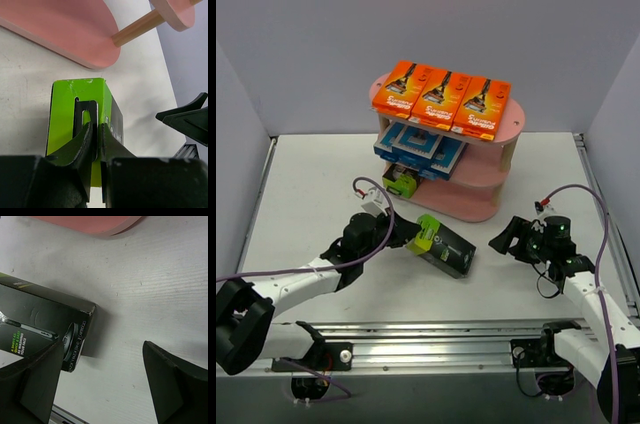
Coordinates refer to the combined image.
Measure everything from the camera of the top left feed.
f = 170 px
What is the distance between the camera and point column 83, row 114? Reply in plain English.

That's 15 centimeters.

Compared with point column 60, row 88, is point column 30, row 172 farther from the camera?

no

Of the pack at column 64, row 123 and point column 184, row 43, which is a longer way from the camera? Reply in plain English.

I think point column 184, row 43.

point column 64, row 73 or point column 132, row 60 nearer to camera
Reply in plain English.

The closer one is point column 64, row 73.

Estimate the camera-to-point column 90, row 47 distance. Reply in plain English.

Maybe 33 centimeters.

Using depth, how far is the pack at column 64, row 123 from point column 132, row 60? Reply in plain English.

I'd say 38 centimeters.

